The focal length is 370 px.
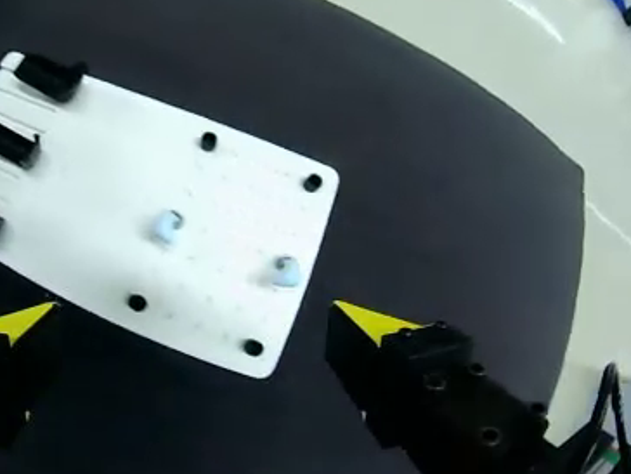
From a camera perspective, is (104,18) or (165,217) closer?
(165,217)

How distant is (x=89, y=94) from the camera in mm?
219

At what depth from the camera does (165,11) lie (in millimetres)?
256

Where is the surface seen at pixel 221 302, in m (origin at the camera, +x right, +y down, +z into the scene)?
(-0.060, 0.044, 0.233)

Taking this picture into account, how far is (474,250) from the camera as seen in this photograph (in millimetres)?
316

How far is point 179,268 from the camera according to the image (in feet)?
0.744

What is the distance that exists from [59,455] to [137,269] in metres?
0.155

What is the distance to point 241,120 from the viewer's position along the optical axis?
262 mm

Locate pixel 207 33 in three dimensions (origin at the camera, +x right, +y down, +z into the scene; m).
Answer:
(-0.084, -0.171, 0.265)

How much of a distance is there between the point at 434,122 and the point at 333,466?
30.4 cm

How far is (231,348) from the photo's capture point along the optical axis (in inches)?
9.12

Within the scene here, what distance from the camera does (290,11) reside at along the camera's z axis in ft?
0.975

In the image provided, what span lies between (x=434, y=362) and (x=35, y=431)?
258 mm

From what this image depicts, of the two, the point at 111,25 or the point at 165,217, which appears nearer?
the point at 165,217

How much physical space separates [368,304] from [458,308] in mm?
92

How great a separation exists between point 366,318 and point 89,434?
215mm

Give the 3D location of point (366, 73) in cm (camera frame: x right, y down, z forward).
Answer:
(5.3, -14.3, 31.0)

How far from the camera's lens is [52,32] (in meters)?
0.217

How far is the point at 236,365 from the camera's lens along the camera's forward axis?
0.759ft

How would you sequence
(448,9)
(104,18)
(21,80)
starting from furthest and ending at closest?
1. (448,9)
2. (104,18)
3. (21,80)

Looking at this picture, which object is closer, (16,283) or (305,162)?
(16,283)

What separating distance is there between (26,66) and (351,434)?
1.211ft

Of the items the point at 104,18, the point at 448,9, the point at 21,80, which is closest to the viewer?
the point at 21,80
